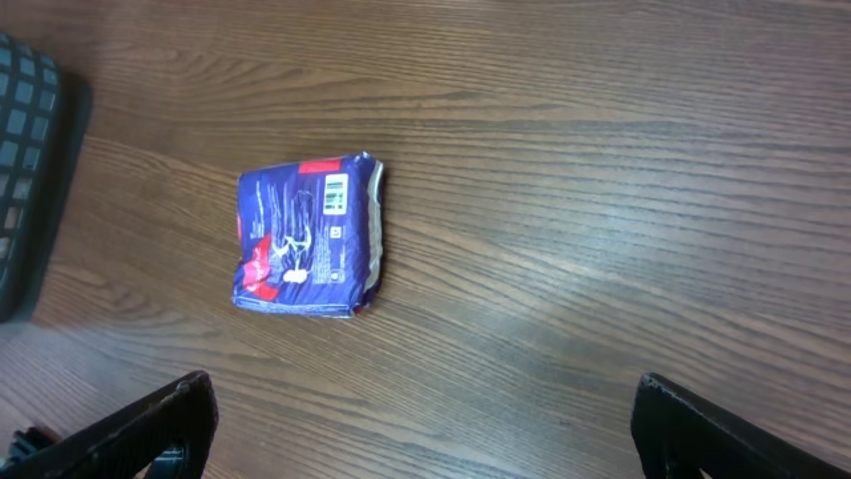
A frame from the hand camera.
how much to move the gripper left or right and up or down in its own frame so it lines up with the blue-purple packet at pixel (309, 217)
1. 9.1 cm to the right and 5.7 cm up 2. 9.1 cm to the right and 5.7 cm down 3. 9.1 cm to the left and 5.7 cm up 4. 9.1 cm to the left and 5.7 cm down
4.
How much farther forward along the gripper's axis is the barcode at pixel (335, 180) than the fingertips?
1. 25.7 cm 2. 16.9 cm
1.
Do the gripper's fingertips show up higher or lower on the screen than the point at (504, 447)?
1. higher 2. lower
1.
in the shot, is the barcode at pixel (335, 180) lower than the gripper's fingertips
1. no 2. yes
1.
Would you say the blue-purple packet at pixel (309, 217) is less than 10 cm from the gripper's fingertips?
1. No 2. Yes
1.
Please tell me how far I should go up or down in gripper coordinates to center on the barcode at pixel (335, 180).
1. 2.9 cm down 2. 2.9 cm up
1.
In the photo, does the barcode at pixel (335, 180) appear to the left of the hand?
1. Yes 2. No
1.
